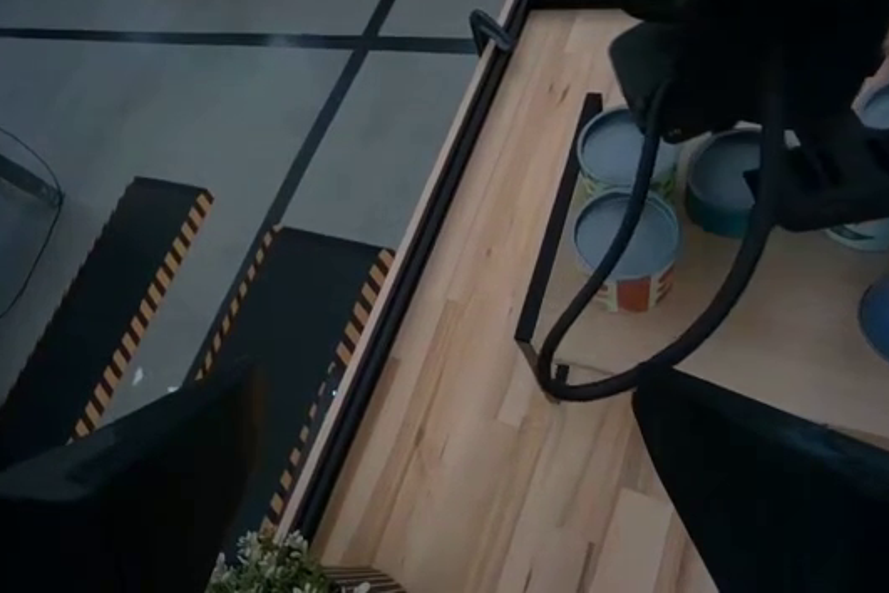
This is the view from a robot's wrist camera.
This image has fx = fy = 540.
The separation between the fingertips and the can located at [637, 285] measures 25.1 cm.
